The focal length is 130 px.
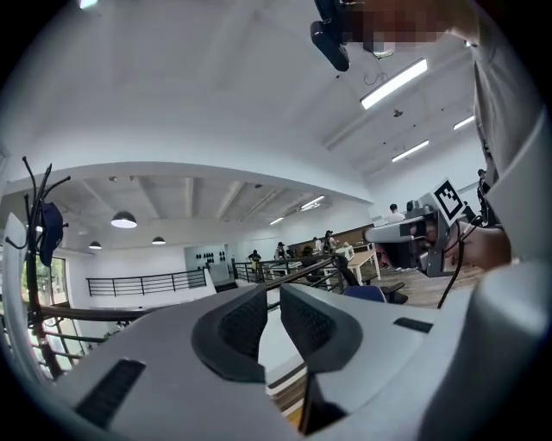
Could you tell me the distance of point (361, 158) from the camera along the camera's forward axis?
3.343m

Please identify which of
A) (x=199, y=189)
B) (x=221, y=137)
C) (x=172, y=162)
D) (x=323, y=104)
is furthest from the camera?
(x=199, y=189)

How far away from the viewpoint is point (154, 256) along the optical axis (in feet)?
12.688

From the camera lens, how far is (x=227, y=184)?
3742 mm

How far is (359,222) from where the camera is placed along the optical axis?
4324 millimetres

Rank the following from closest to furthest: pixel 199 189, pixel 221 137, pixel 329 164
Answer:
pixel 221 137 → pixel 329 164 → pixel 199 189

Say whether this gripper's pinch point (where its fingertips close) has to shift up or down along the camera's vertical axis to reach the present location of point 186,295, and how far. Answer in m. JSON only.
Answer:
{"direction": "down", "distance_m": 2.880}

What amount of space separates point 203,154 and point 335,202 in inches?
197.49

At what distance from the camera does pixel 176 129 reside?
3.224 feet

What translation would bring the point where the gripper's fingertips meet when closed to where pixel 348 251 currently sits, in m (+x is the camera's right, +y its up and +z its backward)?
(1.384, -0.544, -2.131)

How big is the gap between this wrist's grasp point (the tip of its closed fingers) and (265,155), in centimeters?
169.9

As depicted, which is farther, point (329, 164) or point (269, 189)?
point (269, 189)

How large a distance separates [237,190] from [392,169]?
537.9cm

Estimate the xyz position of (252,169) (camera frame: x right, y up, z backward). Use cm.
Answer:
(-24.3, 56.3, -135.6)

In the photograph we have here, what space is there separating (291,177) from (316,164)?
3.066ft

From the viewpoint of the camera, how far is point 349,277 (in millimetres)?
1160

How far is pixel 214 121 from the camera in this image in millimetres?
1277

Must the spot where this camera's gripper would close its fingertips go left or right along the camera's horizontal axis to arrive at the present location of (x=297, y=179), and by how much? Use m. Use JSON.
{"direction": "right", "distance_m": 0.307}

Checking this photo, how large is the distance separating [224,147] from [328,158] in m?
2.357

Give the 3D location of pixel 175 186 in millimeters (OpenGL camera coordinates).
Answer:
(-2738, 946, -3036)

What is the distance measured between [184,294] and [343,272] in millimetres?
5600

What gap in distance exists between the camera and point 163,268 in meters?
3.959

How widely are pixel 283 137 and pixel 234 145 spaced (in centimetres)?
100.5

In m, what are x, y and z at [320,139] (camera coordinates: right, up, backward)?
(1.093, 1.928, -2.719)

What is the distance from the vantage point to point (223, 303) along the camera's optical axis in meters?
0.068

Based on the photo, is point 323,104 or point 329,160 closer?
point 323,104

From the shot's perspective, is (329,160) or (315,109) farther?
(329,160)
